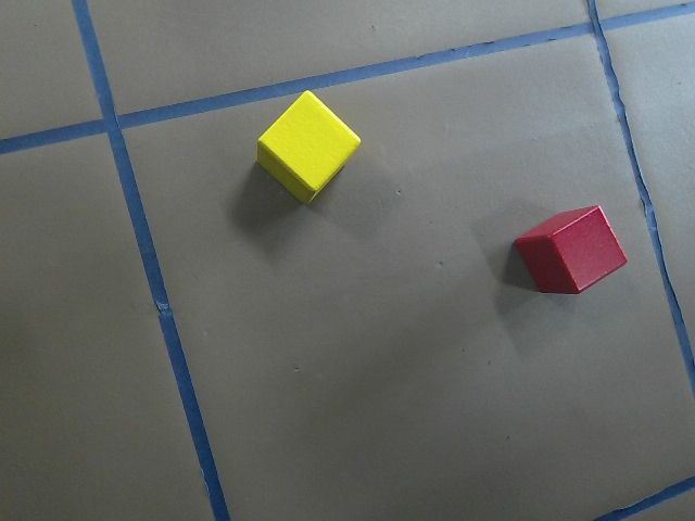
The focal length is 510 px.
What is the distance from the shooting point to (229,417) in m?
0.356

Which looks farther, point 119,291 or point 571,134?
point 571,134

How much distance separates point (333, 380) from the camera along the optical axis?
0.371m

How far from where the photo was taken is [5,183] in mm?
338

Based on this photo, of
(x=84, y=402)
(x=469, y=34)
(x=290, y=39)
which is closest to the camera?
(x=84, y=402)

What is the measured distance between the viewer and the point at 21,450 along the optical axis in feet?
1.085

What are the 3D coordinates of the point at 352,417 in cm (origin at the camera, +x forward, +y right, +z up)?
(37.2, 0.3, -11.3)

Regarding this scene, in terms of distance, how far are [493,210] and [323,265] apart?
0.144 meters

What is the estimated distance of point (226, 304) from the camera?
360mm

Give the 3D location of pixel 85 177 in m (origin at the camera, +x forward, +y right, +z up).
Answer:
(0.347, -0.181, 0.059)

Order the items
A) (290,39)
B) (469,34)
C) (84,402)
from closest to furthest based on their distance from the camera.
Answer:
(84,402) → (290,39) → (469,34)

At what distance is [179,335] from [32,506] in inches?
5.66

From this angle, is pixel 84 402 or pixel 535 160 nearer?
pixel 84 402

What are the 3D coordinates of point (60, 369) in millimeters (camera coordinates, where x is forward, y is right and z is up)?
(338, -193, -71)

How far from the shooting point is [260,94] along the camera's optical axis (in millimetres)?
373

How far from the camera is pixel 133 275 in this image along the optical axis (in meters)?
0.350

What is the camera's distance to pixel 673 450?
42.0 cm

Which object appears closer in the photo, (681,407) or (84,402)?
(84,402)

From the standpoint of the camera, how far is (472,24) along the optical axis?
16.01 inches

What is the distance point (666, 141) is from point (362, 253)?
287 mm

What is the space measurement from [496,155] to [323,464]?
272 millimetres

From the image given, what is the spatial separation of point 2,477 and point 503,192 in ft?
1.340

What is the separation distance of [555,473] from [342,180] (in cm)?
28.5
